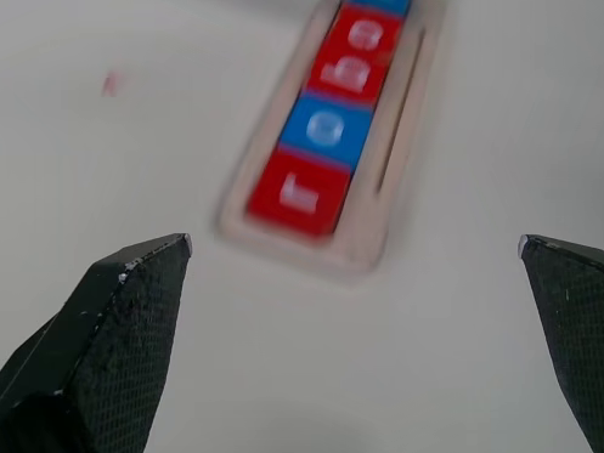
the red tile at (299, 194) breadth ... 3.0cm
